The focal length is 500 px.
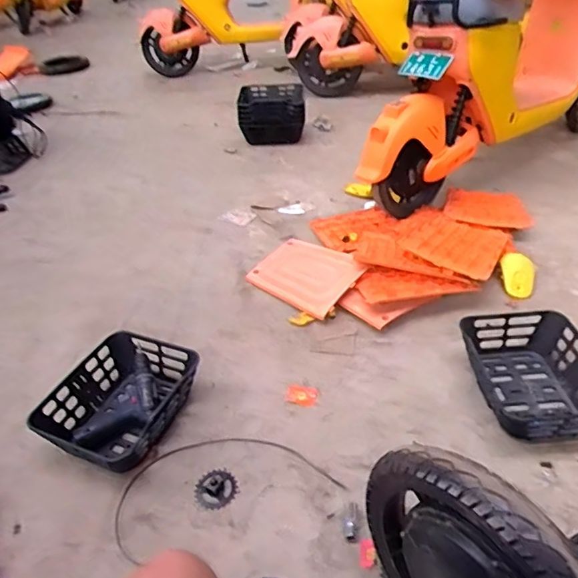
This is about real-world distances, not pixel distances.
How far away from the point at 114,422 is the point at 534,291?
119.2 cm

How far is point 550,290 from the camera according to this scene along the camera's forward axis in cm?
146.1

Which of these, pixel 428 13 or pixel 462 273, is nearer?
pixel 462 273

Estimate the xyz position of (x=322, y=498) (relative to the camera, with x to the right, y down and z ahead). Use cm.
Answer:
(6.7, 41.7, 99.8)

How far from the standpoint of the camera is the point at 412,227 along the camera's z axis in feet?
5.154

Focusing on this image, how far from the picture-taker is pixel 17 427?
3.848ft

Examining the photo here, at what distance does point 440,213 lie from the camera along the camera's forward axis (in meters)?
1.698

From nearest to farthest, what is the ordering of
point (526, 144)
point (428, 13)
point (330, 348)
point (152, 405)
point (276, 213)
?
point (152, 405) < point (330, 348) < point (428, 13) < point (276, 213) < point (526, 144)

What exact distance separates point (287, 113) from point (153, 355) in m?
1.515

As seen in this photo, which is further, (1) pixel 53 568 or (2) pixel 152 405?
(2) pixel 152 405

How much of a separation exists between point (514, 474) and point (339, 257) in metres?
0.768

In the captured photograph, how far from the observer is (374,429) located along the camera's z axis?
1.120 metres

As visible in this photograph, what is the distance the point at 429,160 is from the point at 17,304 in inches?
55.66

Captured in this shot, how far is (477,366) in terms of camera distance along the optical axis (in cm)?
117.3

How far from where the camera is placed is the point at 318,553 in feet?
3.007

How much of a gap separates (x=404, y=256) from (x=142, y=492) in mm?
945

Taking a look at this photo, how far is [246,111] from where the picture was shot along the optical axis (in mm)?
2340

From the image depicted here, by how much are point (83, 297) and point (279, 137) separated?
1.235 metres

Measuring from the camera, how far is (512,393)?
3.836 feet

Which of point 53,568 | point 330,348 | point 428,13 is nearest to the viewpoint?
point 53,568

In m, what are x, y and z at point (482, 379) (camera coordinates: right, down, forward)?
(0.445, 0.208, 1.150)

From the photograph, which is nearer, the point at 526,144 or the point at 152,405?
the point at 152,405

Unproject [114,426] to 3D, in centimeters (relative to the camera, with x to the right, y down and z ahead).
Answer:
(-39.3, 30.9, 112.8)
